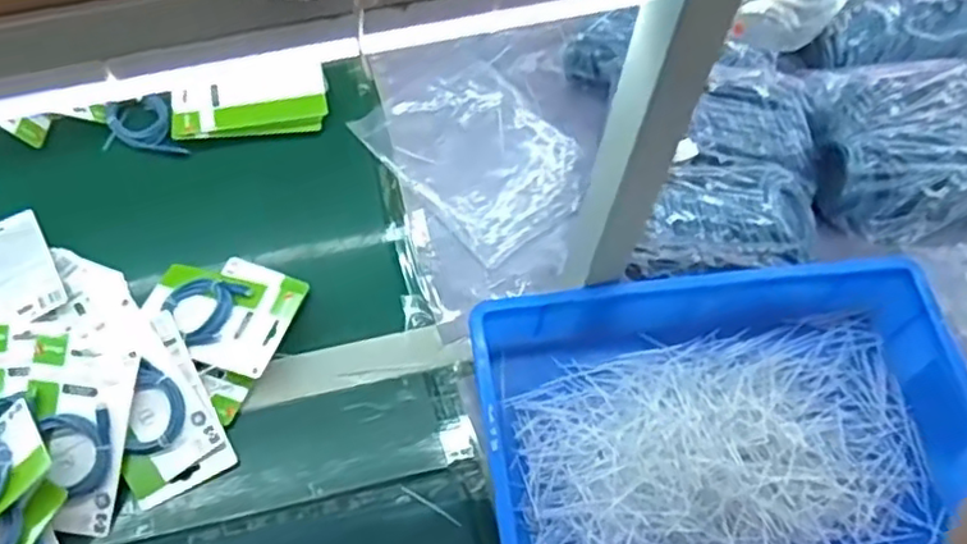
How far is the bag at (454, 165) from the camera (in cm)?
89.5
